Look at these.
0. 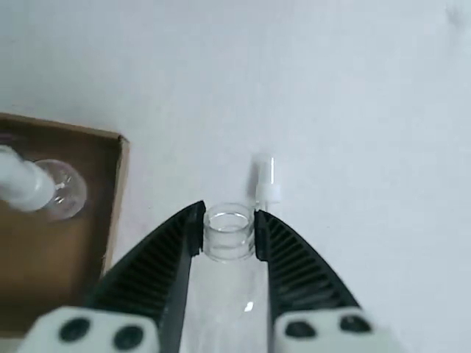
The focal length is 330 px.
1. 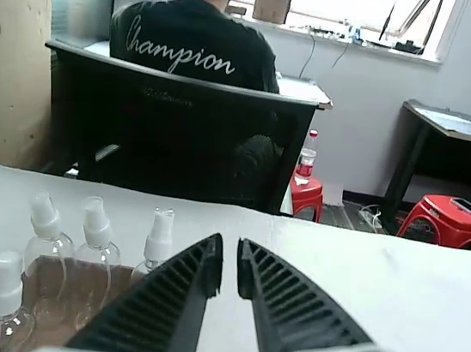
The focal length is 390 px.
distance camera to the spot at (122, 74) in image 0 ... 300 mm
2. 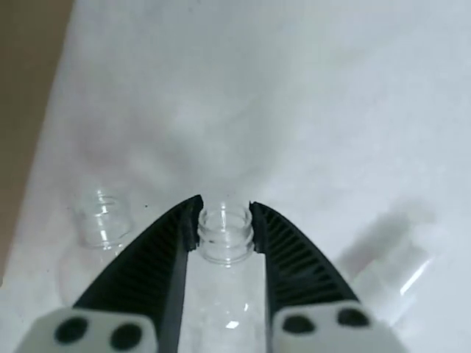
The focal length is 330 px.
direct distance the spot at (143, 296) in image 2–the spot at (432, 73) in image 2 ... 123 mm
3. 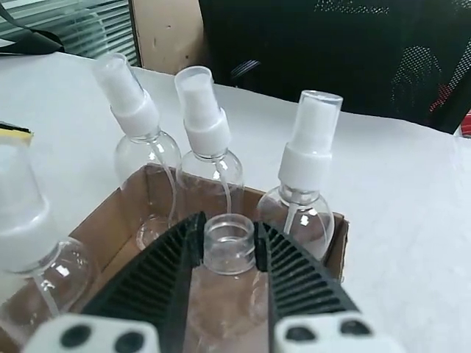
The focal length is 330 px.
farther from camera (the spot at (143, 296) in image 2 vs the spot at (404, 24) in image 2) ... The spot at (404, 24) in image 2
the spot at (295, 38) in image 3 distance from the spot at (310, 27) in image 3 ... 29 mm
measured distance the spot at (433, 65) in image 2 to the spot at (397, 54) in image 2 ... 15 mm
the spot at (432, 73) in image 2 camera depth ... 122 mm
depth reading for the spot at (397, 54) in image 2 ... 120 mm
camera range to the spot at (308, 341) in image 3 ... 71 mm
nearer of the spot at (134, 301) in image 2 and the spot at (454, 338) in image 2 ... The spot at (134, 301) in image 2
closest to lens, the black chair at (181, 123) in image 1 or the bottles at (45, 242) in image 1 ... The bottles
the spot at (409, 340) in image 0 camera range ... 334 mm
